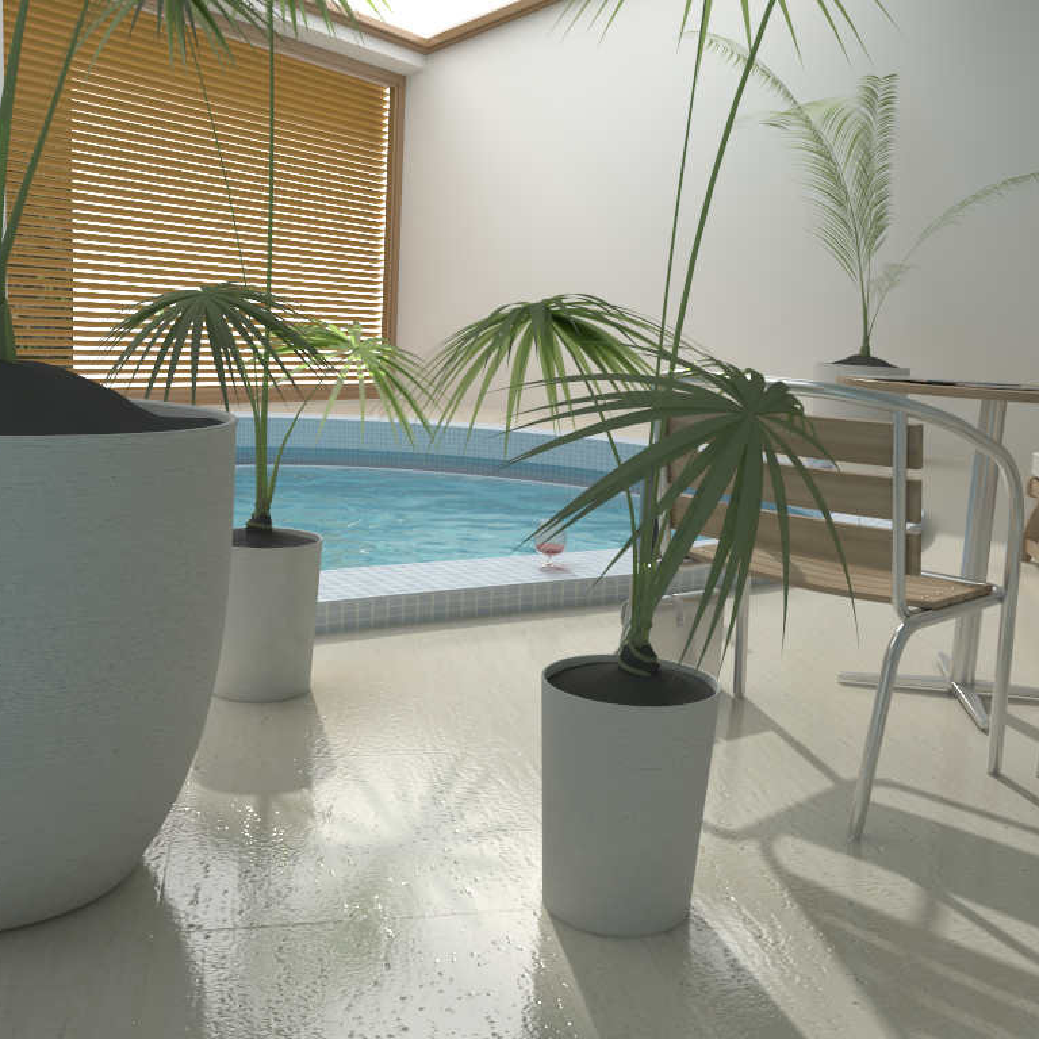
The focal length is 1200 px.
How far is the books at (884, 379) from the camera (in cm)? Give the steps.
Edges: (846, 380), (935, 380)
Actual size ≈ 20.3 cm
Size in the image = 935 − 846 = 89 px
Depth = focal length × actual size ÷ size in the image = 1200 × 20.3 ÷ 89 = 273.7 cm
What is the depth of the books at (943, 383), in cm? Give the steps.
Edges: (880, 379), (1022, 386)
Actual size ≈ 31.8 cm
Size in the image = √((1022 − 880)² + (386 − 379)²) = 142 px
Depth = focal length × actual size ÷ size in the image = 1200 × 31.8 ÷ 142 = 268.7 cm
